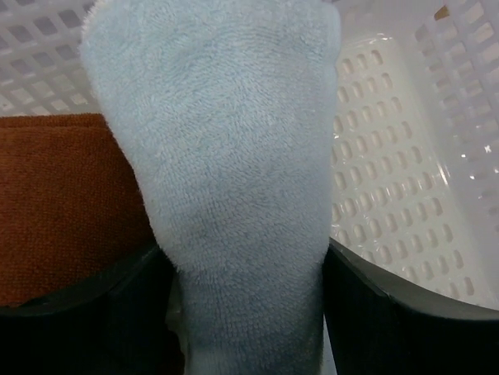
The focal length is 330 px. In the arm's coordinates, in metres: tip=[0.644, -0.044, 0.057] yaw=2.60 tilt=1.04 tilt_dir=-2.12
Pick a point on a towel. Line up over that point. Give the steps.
Towel: at (216, 90)
Where the gripper would land: (244, 242)
Gap right in the picture ≈ -0.007 m
Gap up in the picture ≈ 0.043 m
Picture right, in the arm's axes = (cos(yaw), sin(yaw)) = (cos(2.60), sin(2.60)) = (-0.857, 0.516)
Picture up, in the arm's axes = (-sin(yaw), cos(yaw)) = (-0.516, -0.857)
Move = gap right · picture right + gap up · picture up = -0.007 · (-0.857, 0.516) + 0.043 · (-0.516, -0.857) = (-0.016, -0.040) m
Target = tip + move = (0.644, -0.044) + (-0.016, -0.040) = (0.628, -0.084) m
Length of the move = √((-0.016)² + (-0.040)²) = 0.043 m
Lined up already (within 0.02 m)? 0.043 ≥ 0.02, so no
